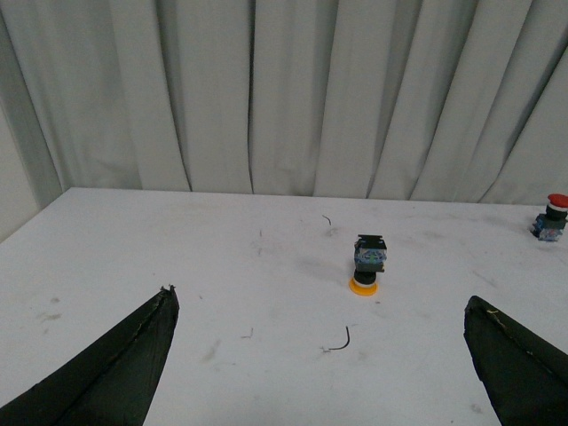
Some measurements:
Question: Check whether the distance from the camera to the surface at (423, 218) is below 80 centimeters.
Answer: yes

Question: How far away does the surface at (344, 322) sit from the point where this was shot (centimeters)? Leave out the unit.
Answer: 43.1

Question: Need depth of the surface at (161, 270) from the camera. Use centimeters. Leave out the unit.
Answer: 50.4

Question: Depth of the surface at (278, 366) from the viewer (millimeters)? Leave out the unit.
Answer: 374

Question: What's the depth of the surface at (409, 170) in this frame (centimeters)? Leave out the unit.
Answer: 66.6

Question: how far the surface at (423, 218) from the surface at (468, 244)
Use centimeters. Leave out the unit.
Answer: 9.2

